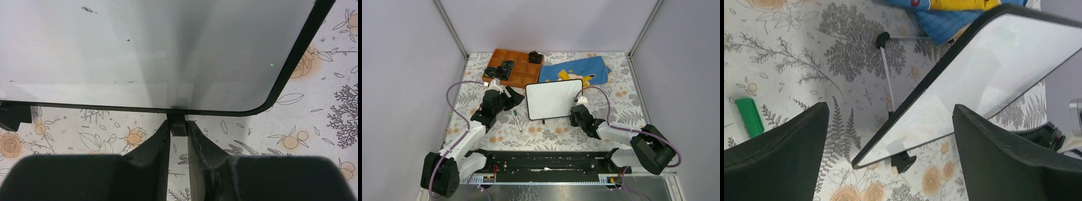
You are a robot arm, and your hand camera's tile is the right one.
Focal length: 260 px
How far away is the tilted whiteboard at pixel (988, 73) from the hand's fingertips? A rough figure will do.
roughly 12 cm
